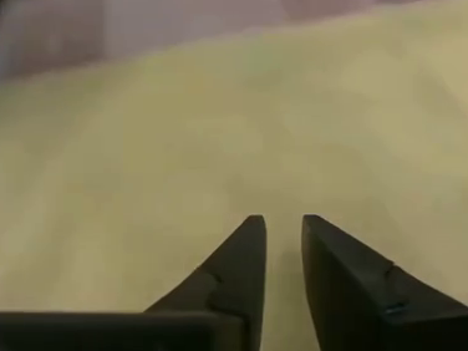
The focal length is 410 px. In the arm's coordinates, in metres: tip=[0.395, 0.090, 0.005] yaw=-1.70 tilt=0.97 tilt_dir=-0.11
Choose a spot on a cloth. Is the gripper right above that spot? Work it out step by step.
Cloth: pixel (283, 233)
Where the gripper would land: (279, 257)
Offset right in the picture ≈ 0.001 m
Offset up in the picture ≈ 0.008 m
Picture right, in the arm's axes = (cos(yaw), sin(yaw)) = (cos(-1.70), sin(-1.70)) = (-0.129, -0.992)
Picture up, in the arm's axes = (-sin(yaw), cos(yaw)) = (0.992, -0.129)
Move = offset right × picture right + offset up × picture up = 0.001 × (-0.129, -0.992) + 0.008 × (0.992, -0.129) = (0.008, -0.002) m
New position = tip + move = (0.395, 0.090) + (0.008, -0.002) = (0.403, 0.088) m
Length of the move = √(0.008² + (-0.002)²) = 0.008 m
Lined up (within 0.02 m)? 0.008 < 0.02, so yes
